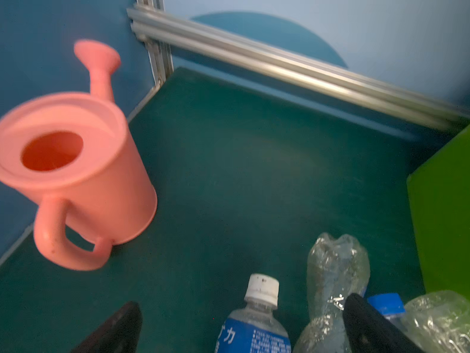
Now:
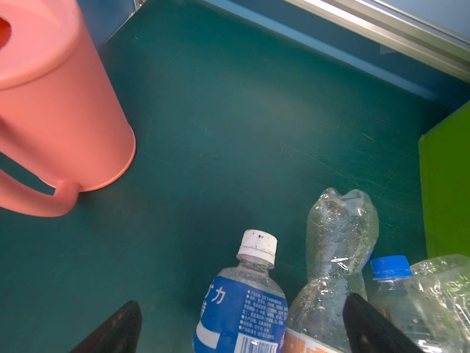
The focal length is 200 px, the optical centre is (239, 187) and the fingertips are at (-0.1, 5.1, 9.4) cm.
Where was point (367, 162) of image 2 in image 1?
[359, 203]
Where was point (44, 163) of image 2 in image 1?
[91, 227]
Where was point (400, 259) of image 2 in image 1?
[393, 296]
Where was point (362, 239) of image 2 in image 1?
[354, 280]
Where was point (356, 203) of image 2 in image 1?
[346, 247]
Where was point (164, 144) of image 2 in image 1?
[180, 198]
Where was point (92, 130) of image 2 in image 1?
[128, 198]
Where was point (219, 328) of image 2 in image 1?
out of view
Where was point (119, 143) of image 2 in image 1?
[145, 203]
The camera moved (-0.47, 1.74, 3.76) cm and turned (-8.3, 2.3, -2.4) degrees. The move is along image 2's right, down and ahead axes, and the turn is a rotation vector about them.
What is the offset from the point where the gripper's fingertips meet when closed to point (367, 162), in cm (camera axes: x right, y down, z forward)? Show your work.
In image 1: (359, 203)
Lens distortion: small
With the camera's turn undone = (359, 203) rotated by (8.3, -2.3, 2.4) degrees = (348, 179)
Parallax in x = 348 - 367 = -19 px
Pixels from centre = 348 - 239 = 109 px
Depth = (focal length · move right - pixels from centre · move ahead) / parallax = (200 · (-0.47) - 109 · 3.76) / (-19) = (-94 - 409.84) / (-19) = -503.84 / (-19) = 26.5 cm
Right of the camera ≈ 17.0 cm
Down from the camera ≈ -3.1 cm
Offset = (right, down, depth) - fingertips = (17.0, -3.1, 26.5) - (-0.1, 5.1, 9.4) = (17.1, -8.2, 17.1) cm
If I closed now, would that point be between the fingertips? no
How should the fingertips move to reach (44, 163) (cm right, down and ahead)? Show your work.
In image 1: (91, 227)
Lens distortion: small
With the camera's turn undone = (91, 227) rotated by (8.3, -2.3, 2.4) degrees = (80, 192)
Parallax in x = 80 - 44 = 36 px
Pixels from centre = 80 - 239 = -159 px
Depth = (focal length · move right - pixels from centre · move ahead) / parallax = (200 · (-0.47) - (-159) · 3.76) / 36 = (-94 - (-597.84)) / 36 = 503.84 / 36 = 14.0 cm
Right of the camera = (x - centre x) · depth / focal length = (44 - 239) · 14.0 / 200 = -13.7 cm
Down from the camera = (y - centre y) · depth / focal length = (163 - 187) · 14.0 / 200 = -1.7 cm
Offset = (right, down, depth) - fingertips = (-13.7, -1.7, 14.0) - (-0.1, 5.1, 9.4) = (-13.6, -6.8, 4.6) cm
If I closed now, would that point be between the fingertips? no
